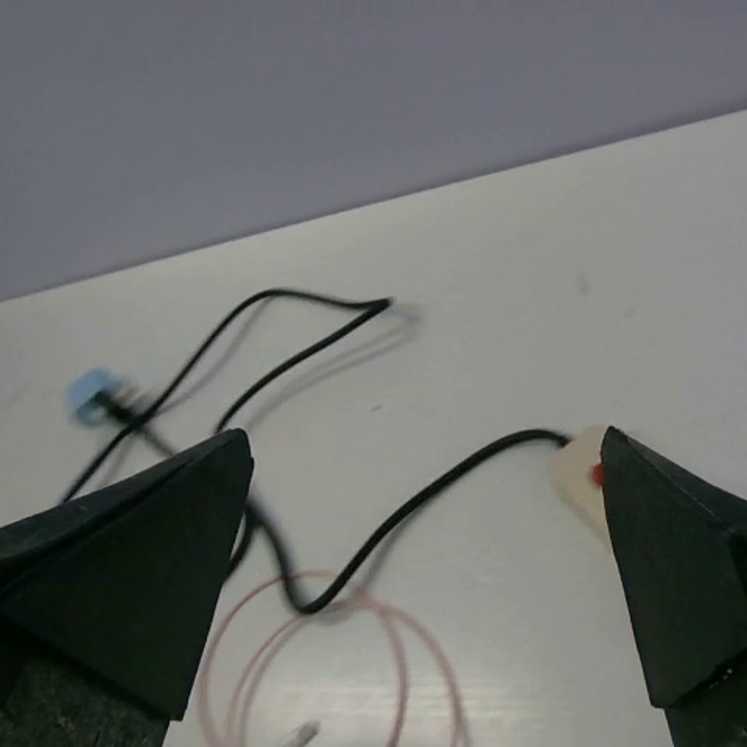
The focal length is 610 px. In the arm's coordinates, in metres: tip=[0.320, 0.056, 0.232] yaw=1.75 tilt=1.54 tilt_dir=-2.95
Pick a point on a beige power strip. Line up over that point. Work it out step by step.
Beige power strip: pixel (571, 467)
Spot straight below the gripper: (590, 657)
Error right in the image ≈ 0.007 m (measured parallel to the ground, though from here the point appears left of the landing spot)
Error up in the image ≈ 0.096 m
Image right, in the arm's axes = (cos(yaw), sin(yaw)) = (cos(1.75), sin(1.75)) = (-0.178, 0.984)
Image up, in the arm's axes = (-sin(yaw), cos(yaw)) = (-0.984, -0.178)
Move = error right × image right + error up × image up = 0.007 × (-0.178, 0.984) + 0.096 × (-0.984, -0.178) = (-0.096, -0.010) m
New position = tip + move = (0.320, 0.056) + (-0.096, -0.010) = (0.224, 0.046) m
Length of the move = √((-0.096)² + (-0.010)²) = 0.097 m
Lined up before moving (within 0.02 m)? 0.097 ≥ 0.02, so no
